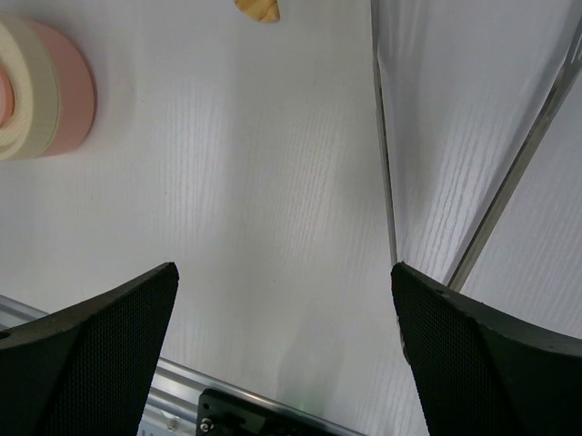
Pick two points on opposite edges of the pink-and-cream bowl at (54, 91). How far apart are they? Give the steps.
Actual size ≈ 10.5 cm
Edge pixels: (48, 25), (48, 156)
Apparent size = 156 - 25 = 131 px
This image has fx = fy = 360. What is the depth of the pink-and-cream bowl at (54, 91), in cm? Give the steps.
Distance from the camera = focal length × actual size / apparent size = 360 × 10.5 / 131 = 28.9 cm
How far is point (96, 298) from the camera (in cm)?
10.5
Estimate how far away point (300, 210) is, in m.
0.28
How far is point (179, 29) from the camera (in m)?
0.28
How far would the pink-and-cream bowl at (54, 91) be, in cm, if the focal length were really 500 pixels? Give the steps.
Distance from the camera = focal length × actual size / apparent size = 500 × 10.5 / 131 = 40.1 cm
